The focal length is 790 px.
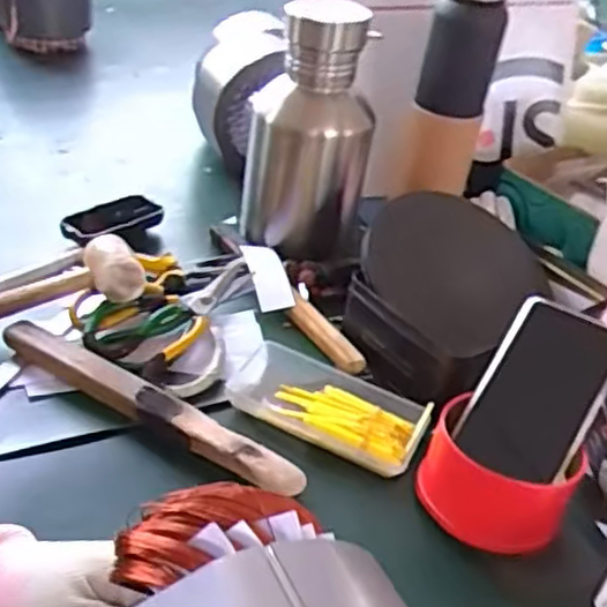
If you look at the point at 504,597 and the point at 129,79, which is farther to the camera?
the point at 129,79

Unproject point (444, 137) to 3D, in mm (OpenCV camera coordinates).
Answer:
(150, -176, 881)

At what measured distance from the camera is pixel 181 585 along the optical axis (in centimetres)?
27.0

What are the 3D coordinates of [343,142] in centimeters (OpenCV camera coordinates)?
(3.6, -14.9, 75.5)

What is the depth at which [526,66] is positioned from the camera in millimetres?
977

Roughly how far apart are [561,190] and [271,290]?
0.386 metres

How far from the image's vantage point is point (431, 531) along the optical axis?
22.56 inches

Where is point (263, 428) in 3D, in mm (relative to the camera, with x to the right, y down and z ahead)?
(-31, 98, 613)

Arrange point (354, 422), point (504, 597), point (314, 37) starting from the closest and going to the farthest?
1. point (504, 597)
2. point (354, 422)
3. point (314, 37)

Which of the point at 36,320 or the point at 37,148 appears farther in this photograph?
the point at 37,148

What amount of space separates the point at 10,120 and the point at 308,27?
21.17 inches

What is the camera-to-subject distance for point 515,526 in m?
0.533

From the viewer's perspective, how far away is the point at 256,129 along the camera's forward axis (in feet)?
2.535

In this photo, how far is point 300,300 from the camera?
2.428 feet

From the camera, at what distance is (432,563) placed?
561 millimetres

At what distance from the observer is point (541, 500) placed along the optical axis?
52.4 cm

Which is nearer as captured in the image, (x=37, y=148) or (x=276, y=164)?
(x=276, y=164)

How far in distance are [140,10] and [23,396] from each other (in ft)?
3.640

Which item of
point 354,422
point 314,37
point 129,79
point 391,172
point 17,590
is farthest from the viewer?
point 129,79

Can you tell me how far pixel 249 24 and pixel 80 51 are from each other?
1.425 feet

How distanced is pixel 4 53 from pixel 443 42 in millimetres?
762

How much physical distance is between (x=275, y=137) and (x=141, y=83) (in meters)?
0.511

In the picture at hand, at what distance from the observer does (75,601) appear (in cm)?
33.4
